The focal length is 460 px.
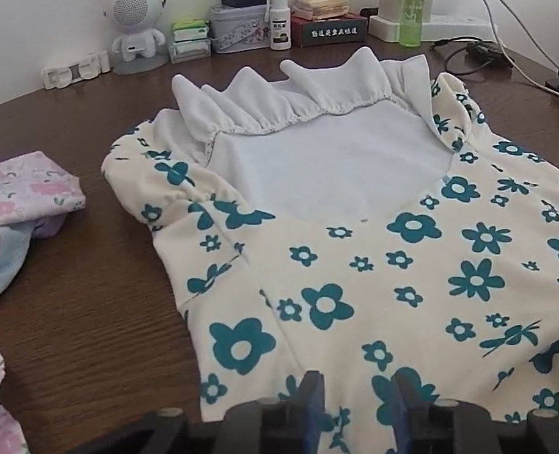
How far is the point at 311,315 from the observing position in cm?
22.0

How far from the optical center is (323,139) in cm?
37.5

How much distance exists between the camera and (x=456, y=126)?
0.367m

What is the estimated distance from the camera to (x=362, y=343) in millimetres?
204

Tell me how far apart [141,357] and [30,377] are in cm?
6.7

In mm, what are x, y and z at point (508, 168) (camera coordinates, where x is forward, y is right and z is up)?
(328, 180, 51)

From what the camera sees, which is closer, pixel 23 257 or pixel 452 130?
pixel 23 257

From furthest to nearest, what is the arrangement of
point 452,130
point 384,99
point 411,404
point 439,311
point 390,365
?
point 384,99
point 452,130
point 439,311
point 390,365
point 411,404

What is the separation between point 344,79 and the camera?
0.448 m

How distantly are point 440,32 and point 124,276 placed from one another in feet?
1.955

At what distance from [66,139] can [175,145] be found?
0.153 m

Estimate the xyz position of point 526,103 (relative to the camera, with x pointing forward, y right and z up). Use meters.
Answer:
(0.453, 0.275, 0.150)

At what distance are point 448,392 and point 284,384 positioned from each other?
7.4 cm

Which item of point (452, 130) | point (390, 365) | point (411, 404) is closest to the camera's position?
point (411, 404)

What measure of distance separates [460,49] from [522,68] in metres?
0.099

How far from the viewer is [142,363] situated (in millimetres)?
213

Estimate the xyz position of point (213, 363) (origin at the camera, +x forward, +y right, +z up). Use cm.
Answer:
(19.2, -3.0, -5.9)

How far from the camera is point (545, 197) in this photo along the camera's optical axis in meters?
0.294

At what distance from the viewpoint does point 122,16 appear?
1.747 feet

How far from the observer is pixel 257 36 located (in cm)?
60.2

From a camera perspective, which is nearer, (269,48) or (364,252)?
(364,252)

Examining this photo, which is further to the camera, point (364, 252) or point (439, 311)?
point (364, 252)

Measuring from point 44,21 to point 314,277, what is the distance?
1.916 ft
